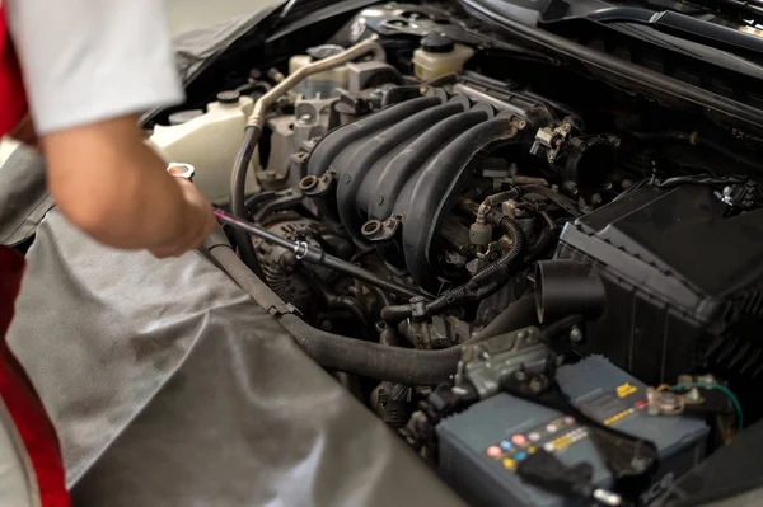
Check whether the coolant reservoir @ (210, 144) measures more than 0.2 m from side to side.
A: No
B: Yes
A
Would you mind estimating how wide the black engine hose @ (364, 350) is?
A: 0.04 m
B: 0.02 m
A
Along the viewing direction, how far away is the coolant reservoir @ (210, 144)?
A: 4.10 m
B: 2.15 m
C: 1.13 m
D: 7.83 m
B
